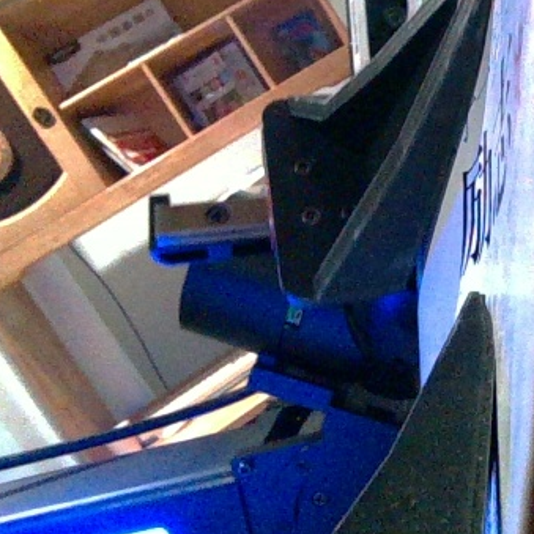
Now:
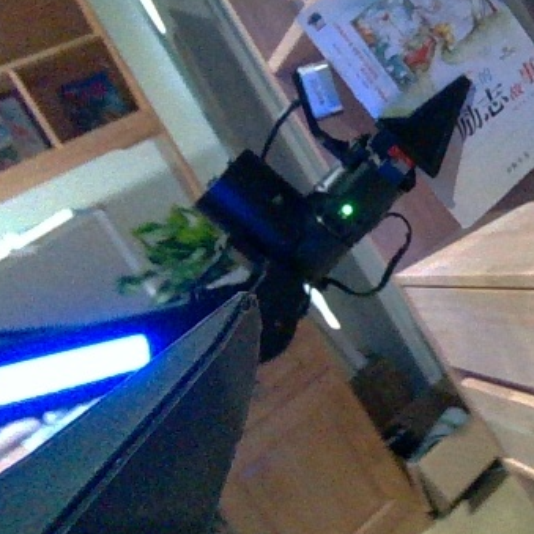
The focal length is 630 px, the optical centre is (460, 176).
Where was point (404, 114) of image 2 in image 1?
moved
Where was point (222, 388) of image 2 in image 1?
on the gripper
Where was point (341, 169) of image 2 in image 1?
moved
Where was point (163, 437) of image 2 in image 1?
on the gripper
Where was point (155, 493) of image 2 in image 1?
on the gripper
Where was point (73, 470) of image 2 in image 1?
on the gripper
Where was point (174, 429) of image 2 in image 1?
on the gripper
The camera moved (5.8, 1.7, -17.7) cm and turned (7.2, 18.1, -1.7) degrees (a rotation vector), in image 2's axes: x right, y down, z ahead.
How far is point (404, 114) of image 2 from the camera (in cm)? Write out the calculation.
Match in image 1: it moved, so can't triangulate
Depth by eye ~ 46.9 cm
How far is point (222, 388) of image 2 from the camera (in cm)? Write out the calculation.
Match in image 1: it moves with the camera, so can't triangulate
Depth by eye ~ 8.7 cm
